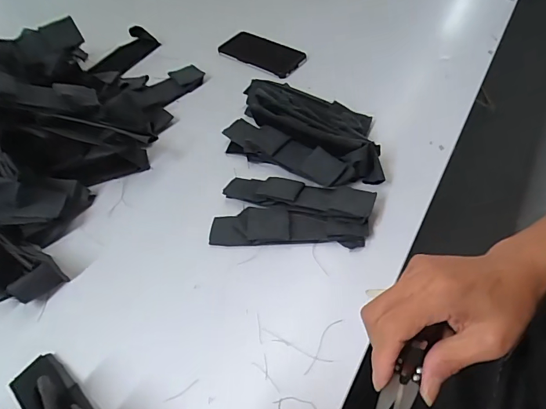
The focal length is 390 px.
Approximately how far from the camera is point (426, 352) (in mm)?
241

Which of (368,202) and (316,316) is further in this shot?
(368,202)

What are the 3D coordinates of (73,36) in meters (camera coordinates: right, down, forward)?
(-0.346, -0.293, 0.705)

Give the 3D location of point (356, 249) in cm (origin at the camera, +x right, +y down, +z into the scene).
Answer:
(10.1, 5.5, 47.0)

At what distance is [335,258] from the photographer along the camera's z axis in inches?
18.52

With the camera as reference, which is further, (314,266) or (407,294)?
(314,266)

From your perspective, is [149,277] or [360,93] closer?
[149,277]

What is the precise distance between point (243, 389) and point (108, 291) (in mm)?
208

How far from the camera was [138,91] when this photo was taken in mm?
689

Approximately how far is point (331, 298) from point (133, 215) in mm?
296

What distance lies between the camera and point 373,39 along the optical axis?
1.32m

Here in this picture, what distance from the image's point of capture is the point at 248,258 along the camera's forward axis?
19.12 inches

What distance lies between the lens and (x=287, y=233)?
1.580ft

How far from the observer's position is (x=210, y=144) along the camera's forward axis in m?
0.62

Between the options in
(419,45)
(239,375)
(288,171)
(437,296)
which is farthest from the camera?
(419,45)

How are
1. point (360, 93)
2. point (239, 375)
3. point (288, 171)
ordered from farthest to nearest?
point (360, 93)
point (288, 171)
point (239, 375)

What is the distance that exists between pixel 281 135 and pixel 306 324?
272 mm

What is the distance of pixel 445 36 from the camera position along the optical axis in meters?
1.34

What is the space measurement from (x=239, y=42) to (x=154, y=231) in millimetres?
448

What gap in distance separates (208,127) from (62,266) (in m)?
0.29

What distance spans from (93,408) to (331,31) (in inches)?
49.33

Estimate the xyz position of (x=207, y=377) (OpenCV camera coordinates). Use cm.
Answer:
(-6.5, 17.5, 40.7)

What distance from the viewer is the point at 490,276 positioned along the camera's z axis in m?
0.23
